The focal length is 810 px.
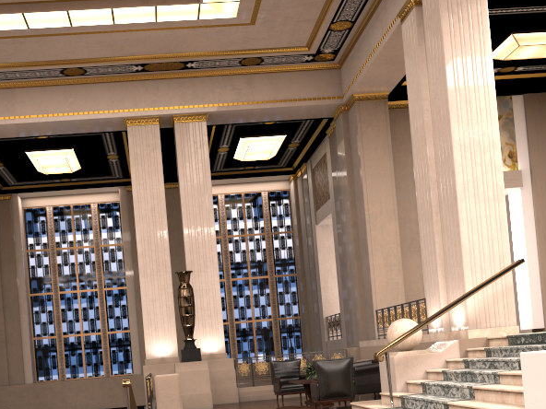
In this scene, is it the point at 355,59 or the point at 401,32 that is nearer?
the point at 401,32

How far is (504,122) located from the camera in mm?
19267

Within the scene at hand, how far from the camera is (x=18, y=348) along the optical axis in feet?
76.2

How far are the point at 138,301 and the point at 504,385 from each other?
658 inches

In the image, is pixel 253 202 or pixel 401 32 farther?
pixel 253 202

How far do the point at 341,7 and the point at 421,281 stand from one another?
6.14 metres

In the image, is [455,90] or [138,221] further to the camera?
[138,221]

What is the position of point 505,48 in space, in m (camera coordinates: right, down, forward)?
(4.38, -2.88, 16.43)

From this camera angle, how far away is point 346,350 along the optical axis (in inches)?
703

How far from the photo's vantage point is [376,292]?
17356 millimetres

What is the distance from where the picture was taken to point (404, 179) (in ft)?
61.2

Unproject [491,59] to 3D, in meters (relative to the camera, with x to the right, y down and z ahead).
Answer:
(3.09, -2.02, 12.34)

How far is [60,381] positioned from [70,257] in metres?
3.91

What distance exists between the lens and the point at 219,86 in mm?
18318

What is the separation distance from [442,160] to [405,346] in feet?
9.30

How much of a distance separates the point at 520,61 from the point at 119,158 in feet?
33.5

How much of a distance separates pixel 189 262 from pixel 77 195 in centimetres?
850

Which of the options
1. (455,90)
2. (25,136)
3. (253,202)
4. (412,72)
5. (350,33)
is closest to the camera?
(455,90)

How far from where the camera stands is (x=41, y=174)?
74.8ft

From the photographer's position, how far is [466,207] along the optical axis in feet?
39.0

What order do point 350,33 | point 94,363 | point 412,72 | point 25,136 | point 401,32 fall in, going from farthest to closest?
1. point 94,363
2. point 25,136
3. point 350,33
4. point 401,32
5. point 412,72

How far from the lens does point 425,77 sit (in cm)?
1330

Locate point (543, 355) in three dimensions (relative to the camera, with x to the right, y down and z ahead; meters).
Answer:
(2.30, 1.28, 6.95)
